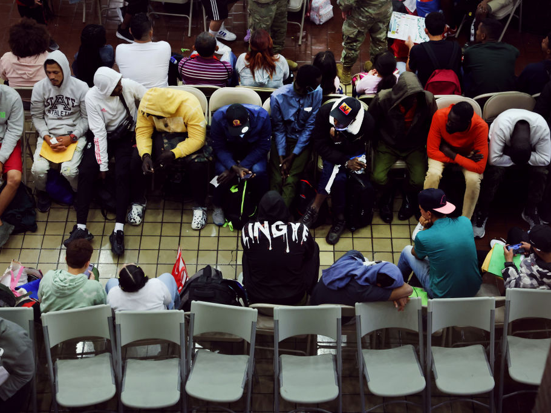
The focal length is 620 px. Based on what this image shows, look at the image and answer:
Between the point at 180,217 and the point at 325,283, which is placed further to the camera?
the point at 180,217

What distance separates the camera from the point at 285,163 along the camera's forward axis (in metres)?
5.41

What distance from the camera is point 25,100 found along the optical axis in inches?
231

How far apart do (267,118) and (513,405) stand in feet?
9.58

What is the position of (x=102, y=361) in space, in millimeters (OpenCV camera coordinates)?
(-1179, 1059, 4197)

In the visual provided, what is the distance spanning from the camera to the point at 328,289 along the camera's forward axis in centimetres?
430

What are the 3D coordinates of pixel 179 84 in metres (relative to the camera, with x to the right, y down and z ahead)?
(-1.02, -1.30, 6.57)

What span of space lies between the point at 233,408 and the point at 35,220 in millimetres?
2596

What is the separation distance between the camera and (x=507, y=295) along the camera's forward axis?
425 centimetres

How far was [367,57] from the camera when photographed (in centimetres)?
730

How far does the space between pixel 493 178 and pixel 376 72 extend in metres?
1.43

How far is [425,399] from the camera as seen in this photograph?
4272mm

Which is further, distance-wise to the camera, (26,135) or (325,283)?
(26,135)

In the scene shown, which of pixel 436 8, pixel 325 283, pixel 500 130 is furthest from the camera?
pixel 436 8

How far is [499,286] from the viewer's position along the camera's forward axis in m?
5.23

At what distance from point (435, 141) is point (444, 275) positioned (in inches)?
52.3

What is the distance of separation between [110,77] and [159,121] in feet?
1.80

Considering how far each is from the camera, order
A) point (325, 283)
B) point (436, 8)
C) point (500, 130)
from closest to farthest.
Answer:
point (325, 283) → point (500, 130) → point (436, 8)

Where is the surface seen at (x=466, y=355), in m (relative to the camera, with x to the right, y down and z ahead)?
(1.31, 1.03, 4.22)

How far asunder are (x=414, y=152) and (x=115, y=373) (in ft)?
10.0

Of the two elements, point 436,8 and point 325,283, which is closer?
point 325,283

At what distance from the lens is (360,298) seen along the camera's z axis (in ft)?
13.8

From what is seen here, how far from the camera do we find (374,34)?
21.9ft
